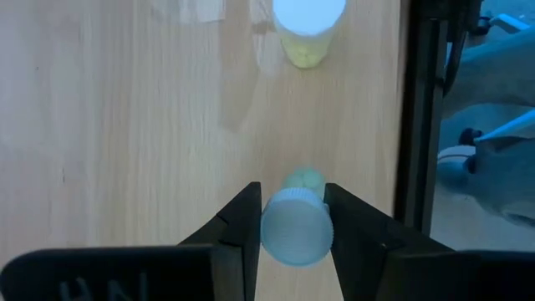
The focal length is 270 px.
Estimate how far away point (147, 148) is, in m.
0.17
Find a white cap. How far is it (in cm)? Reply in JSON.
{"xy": [296, 224], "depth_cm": 9.2}
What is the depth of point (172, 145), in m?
0.17
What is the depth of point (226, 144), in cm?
16.9
